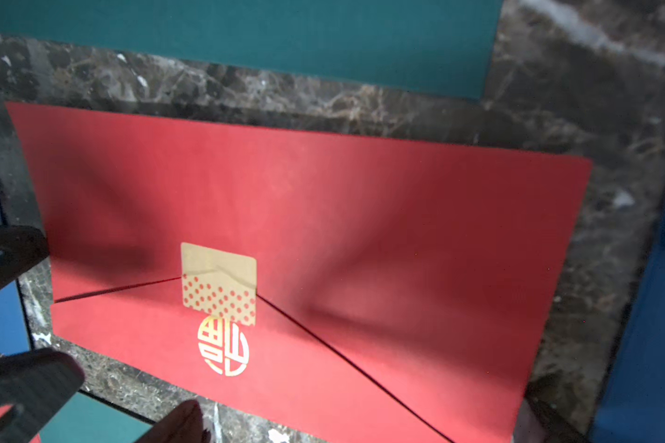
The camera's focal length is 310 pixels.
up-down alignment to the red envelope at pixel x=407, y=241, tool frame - Up by 0.04 metres.
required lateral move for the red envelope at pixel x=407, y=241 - Right.
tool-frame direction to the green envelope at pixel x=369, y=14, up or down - Up.
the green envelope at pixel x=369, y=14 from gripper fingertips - 0.11 metres.
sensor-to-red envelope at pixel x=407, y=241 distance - 0.09 metres.
